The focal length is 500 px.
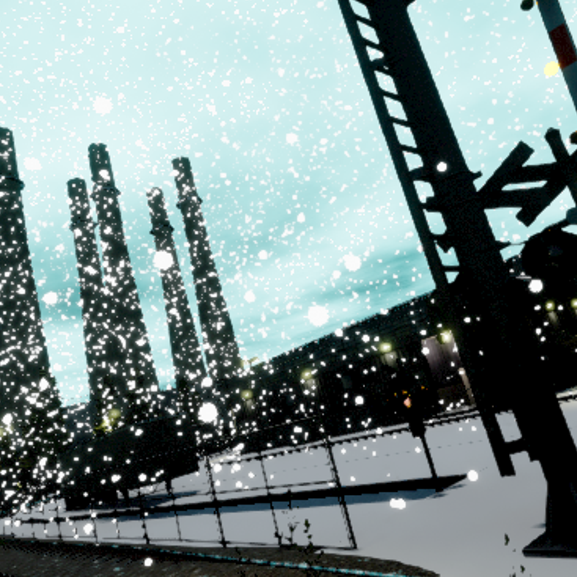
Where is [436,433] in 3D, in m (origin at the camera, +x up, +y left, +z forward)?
(-7.44, -7.56, 26.20)

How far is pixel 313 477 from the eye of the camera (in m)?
18.1

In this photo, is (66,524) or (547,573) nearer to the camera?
(547,573)

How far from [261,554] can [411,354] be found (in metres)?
28.5

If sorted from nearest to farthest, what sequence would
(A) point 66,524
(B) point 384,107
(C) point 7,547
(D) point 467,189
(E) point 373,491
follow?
1. (D) point 467,189
2. (B) point 384,107
3. (E) point 373,491
4. (C) point 7,547
5. (A) point 66,524

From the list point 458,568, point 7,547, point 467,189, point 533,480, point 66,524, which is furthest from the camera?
point 66,524

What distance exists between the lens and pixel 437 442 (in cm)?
2178

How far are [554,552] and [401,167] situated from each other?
16.3 feet

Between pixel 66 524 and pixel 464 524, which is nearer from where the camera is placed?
pixel 464 524

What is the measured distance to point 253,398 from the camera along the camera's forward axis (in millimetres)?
49581

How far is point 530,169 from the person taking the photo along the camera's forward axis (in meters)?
7.84

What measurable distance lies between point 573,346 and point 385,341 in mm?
12624

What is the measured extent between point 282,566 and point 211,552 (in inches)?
123

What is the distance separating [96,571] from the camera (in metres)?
10.9

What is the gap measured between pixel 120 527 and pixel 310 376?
78.5 feet

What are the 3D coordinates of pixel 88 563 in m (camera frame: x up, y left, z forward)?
(-6.67, 4.84, 12.06)

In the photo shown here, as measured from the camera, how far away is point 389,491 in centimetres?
1321

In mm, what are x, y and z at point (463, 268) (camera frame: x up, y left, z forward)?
(282, -2426, 7112)

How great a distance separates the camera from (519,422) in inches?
266

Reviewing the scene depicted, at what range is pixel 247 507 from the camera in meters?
18.3

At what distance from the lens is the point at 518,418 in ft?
22.2

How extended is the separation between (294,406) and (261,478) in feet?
75.4
